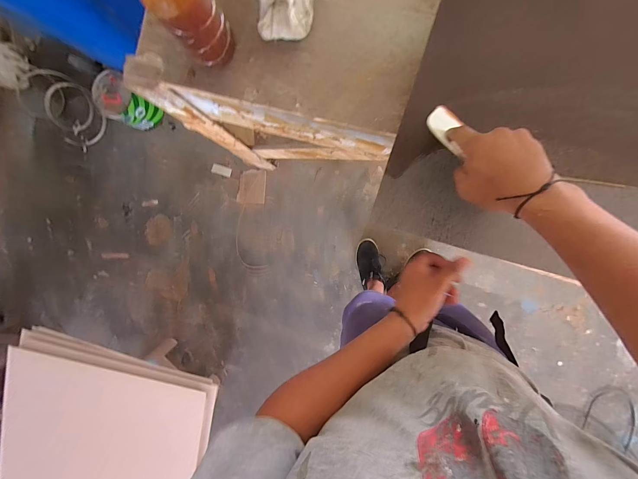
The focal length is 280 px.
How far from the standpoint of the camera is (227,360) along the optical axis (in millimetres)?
1414

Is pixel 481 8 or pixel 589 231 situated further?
pixel 481 8

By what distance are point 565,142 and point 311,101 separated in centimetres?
38.2

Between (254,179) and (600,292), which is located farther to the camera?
(254,179)

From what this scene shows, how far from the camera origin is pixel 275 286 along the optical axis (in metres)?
1.348

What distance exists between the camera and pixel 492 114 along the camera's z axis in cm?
40.1

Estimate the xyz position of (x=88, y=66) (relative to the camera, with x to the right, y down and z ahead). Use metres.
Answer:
(-1.062, -0.794, 1.288)

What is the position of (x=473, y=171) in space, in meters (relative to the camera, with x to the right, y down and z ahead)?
(0.169, -0.074, 0.306)

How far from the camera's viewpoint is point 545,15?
0.445m

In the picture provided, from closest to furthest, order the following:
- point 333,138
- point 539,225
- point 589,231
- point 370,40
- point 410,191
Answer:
point 589,231 → point 539,225 → point 410,191 → point 370,40 → point 333,138

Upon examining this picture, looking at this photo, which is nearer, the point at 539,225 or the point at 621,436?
the point at 539,225

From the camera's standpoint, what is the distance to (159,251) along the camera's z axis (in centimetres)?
142.9

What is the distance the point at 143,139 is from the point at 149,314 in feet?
2.963

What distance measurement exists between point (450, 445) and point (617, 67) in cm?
51.7

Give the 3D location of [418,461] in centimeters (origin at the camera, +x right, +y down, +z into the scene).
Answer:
(7.1, 15.8, 19.9)

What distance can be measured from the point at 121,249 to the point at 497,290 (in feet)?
6.072

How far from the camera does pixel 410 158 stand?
0.423 metres

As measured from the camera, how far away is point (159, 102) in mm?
575

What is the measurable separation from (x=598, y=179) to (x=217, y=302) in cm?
142.2

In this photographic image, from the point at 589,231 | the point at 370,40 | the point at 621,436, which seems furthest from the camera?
the point at 621,436

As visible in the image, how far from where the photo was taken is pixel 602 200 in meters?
0.388

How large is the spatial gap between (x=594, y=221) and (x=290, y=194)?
1.177 meters

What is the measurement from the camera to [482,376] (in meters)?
0.280
